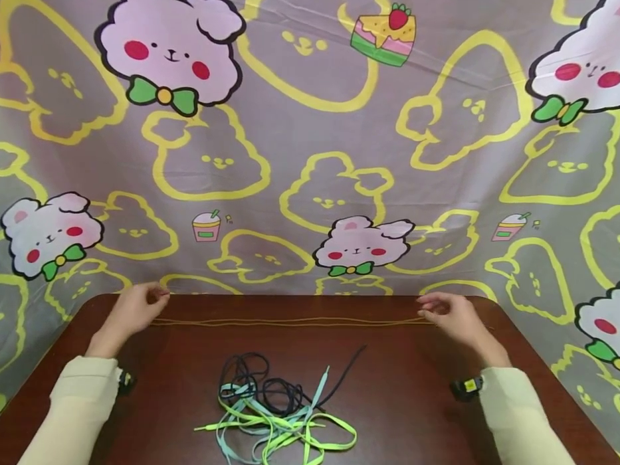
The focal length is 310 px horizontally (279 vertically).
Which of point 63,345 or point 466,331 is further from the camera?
point 63,345

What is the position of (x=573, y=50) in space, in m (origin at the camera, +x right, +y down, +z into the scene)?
(0.370, -0.284, 0.468)

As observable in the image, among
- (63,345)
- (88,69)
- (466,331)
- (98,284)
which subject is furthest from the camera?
(98,284)

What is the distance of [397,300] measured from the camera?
32.20 inches

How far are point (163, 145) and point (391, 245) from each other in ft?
1.55

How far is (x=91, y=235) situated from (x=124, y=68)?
0.39 metres

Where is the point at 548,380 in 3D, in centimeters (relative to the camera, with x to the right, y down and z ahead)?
(45.4, 31.3, 63.5)

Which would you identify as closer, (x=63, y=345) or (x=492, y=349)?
(x=492, y=349)

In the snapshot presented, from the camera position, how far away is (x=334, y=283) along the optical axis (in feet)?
2.45

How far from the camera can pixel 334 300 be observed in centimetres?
80.3

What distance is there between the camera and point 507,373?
18.44 inches

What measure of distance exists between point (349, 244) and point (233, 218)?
24.4 cm

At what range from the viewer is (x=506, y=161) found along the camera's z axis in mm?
577

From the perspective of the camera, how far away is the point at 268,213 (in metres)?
0.59

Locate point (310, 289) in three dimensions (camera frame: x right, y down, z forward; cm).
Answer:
(0.1, 15.5, 76.7)

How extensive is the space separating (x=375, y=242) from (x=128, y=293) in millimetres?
473

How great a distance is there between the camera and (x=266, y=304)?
77.5 centimetres

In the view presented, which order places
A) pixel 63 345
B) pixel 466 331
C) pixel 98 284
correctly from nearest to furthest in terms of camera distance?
pixel 466 331 < pixel 63 345 < pixel 98 284

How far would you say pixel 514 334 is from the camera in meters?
0.71

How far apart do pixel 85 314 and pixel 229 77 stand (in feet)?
2.14

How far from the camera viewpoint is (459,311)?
56.2 centimetres

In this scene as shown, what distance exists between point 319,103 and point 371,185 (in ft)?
0.58
